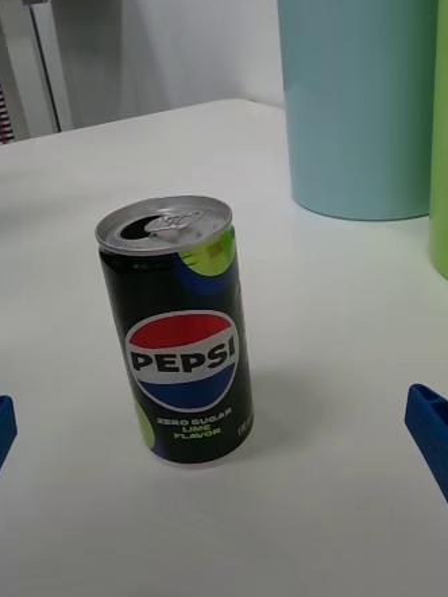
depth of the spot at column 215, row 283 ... 7.4 in
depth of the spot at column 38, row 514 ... 8.4 in
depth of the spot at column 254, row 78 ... 35.8 in
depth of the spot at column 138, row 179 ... 22.9 in
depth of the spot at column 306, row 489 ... 8.3 in
